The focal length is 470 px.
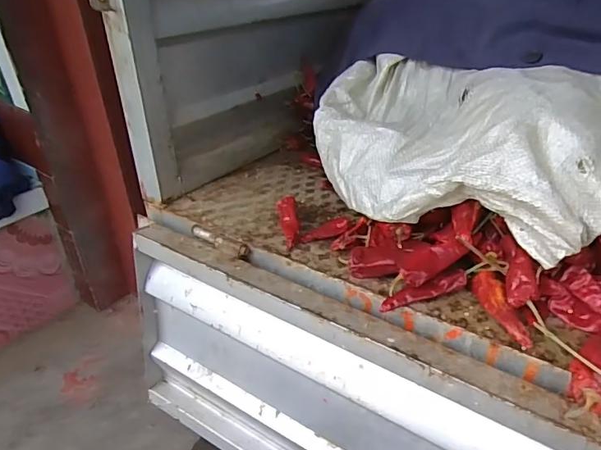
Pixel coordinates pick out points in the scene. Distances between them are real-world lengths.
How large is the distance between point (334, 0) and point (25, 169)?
2.844 ft

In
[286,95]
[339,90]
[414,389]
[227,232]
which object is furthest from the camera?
[286,95]

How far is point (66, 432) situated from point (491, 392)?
972mm

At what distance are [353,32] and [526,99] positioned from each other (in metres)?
0.394

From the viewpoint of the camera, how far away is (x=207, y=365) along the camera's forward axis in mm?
637

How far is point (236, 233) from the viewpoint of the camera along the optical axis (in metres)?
0.581

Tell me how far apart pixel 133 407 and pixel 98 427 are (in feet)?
0.258

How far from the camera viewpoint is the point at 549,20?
22.42 inches

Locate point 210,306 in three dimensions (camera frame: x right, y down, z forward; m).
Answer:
(-0.111, 0.101, 0.579)

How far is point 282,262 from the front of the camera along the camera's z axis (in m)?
0.540

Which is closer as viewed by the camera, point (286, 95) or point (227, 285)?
point (227, 285)

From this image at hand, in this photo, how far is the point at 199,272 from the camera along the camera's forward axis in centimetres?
55.1

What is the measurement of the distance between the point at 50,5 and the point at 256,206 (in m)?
0.770

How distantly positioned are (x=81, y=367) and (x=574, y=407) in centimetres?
112.3

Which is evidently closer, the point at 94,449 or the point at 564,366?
the point at 564,366

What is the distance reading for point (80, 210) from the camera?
1.212m

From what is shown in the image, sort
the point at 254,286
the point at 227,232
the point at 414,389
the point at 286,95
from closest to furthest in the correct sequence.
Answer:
the point at 414,389, the point at 254,286, the point at 227,232, the point at 286,95

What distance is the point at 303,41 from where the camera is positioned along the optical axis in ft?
2.807

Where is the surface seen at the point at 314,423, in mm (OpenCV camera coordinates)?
(16, 239, 549)

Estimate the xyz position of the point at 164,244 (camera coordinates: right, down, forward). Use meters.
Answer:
(-0.168, 0.025, 0.588)

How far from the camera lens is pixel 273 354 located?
531 millimetres

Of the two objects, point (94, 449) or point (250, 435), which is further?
point (94, 449)

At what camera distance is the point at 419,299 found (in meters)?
0.459
